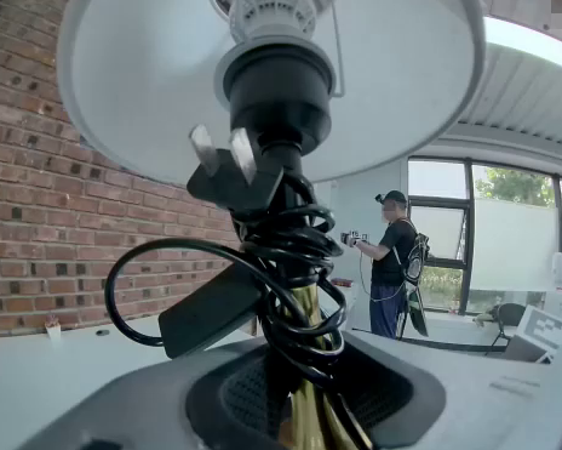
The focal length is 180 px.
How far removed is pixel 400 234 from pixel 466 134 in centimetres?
174.8

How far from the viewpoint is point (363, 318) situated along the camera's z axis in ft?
6.366

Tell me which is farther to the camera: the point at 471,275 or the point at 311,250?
the point at 471,275

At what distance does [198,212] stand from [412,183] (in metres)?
2.488

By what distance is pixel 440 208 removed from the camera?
1873mm

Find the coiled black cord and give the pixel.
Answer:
(287, 265)

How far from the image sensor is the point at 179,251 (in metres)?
0.899

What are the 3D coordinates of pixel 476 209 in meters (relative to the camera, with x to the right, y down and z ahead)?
(2.537, -0.293, 1.604)

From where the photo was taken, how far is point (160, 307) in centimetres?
78.6

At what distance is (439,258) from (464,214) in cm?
72.3

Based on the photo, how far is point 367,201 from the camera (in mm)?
2161

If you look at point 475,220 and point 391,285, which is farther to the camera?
point 475,220

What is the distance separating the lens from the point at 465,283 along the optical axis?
155.0 cm

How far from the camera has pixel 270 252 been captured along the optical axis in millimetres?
87

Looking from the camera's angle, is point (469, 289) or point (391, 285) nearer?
point (391, 285)

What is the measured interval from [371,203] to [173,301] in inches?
87.86

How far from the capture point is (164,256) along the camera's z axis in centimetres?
82.8

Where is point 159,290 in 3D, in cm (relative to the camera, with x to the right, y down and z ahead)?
(-59.8, 29.8, 79.3)
